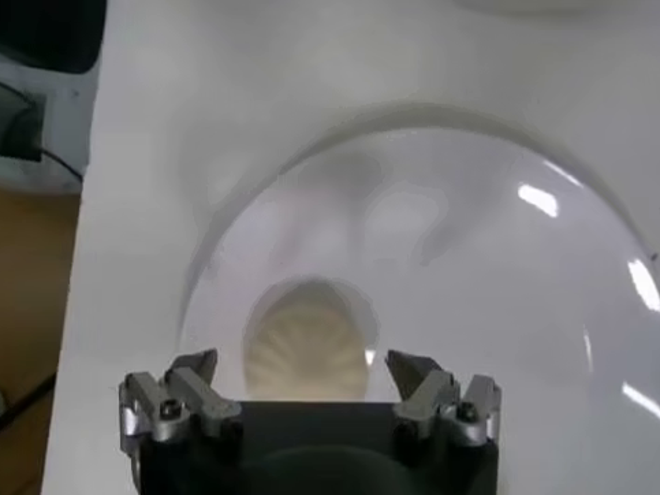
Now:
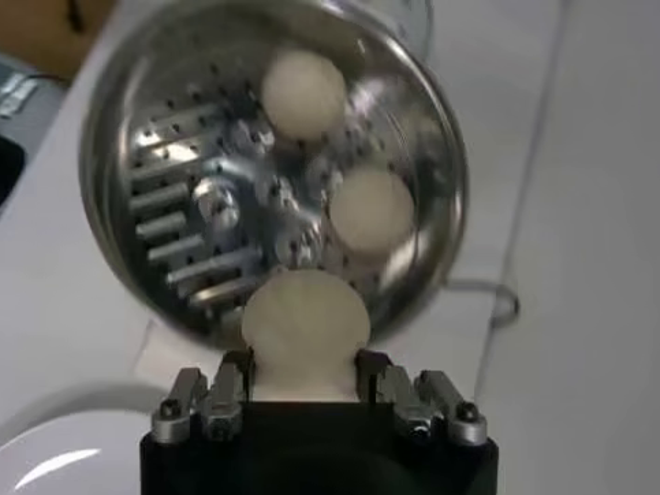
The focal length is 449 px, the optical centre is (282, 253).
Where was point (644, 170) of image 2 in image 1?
out of view
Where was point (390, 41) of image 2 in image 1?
out of view
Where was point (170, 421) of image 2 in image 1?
on the gripper
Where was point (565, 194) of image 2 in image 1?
out of view
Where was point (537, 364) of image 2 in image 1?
out of view
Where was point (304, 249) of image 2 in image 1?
out of view
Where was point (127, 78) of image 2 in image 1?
out of view
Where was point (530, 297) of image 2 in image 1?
out of view
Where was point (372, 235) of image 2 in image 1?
out of view
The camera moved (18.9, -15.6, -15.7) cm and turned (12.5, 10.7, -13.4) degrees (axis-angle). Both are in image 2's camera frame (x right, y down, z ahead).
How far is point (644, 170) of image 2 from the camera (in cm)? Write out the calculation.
Same point in image 1: out of view, so can't triangulate
Estimated depth ≈ 67.2 cm
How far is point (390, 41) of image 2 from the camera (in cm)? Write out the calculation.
Same point in image 1: out of view, so can't triangulate
Estimated depth ≈ 37.3 cm
